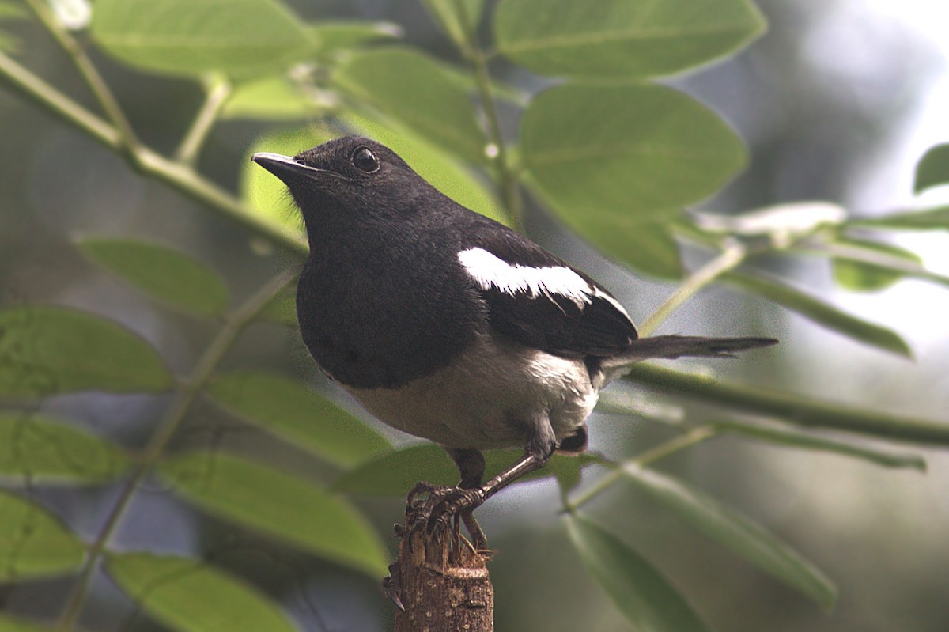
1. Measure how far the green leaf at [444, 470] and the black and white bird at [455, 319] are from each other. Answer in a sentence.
Between the green leaf at [444, 470] and the black and white bird at [455, 319], the distance is 0.051 m.
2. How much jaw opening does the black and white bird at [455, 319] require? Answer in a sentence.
To grasp the black and white bird at [455, 319], the gripper must open about 0.063 m.
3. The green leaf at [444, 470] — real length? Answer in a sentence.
The true length of the green leaf at [444, 470], not its pixel size, is 0.075 m.
